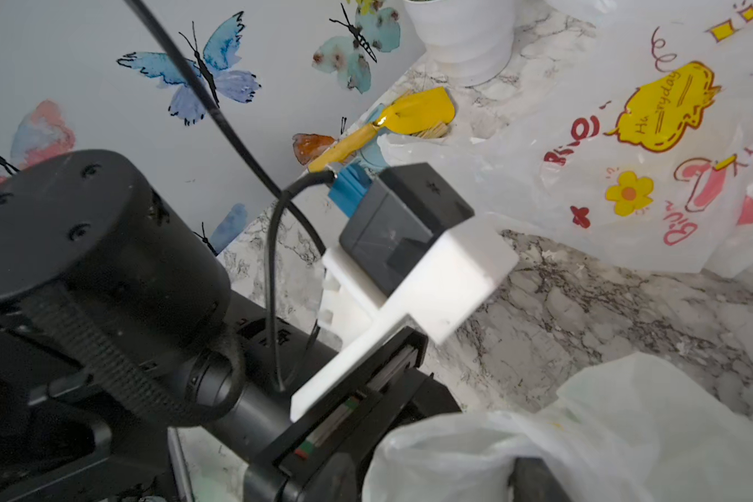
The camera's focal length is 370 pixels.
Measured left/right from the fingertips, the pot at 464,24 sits 3.8 cm to the right.
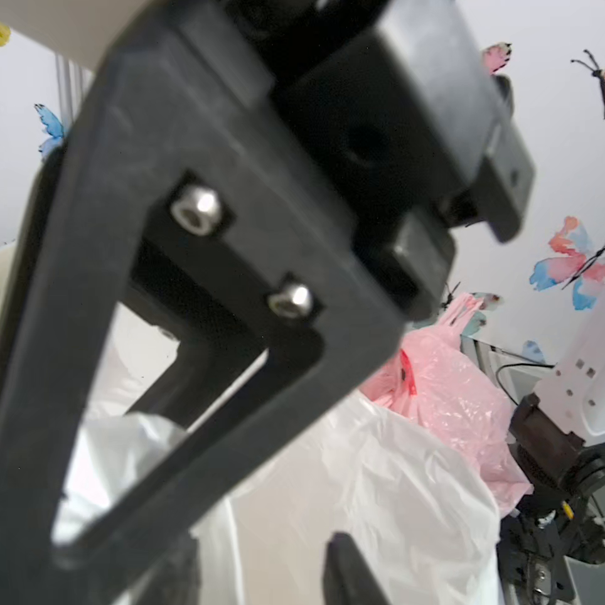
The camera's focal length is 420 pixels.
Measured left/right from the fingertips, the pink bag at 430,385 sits 16.9 cm to the right.
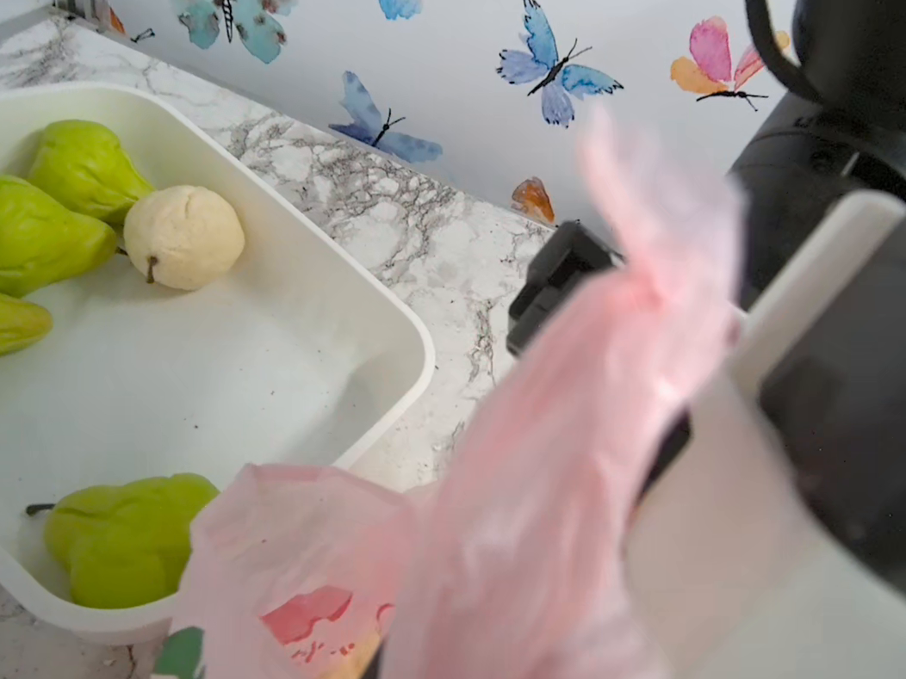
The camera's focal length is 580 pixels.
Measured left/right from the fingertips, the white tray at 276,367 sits 18.5 cm to the left.
